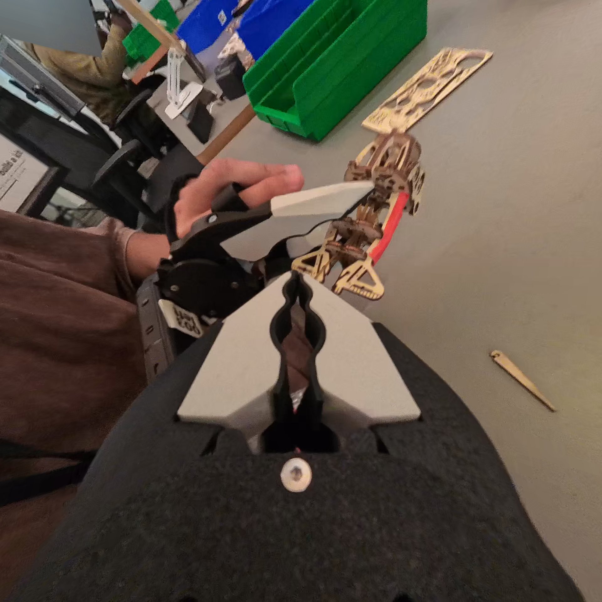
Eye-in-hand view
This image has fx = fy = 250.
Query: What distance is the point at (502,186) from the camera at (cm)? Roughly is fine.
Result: 27 centimetres
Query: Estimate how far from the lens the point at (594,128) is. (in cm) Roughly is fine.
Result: 25 centimetres
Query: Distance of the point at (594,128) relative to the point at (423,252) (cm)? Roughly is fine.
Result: 20 centimetres
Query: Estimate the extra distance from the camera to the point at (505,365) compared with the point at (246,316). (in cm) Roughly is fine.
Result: 10 centimetres
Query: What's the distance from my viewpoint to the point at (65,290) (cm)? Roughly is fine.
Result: 23 centimetres
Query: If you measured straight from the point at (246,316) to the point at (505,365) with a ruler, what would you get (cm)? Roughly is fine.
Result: 22 centimetres
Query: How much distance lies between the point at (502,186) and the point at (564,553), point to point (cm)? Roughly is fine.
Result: 31 centimetres
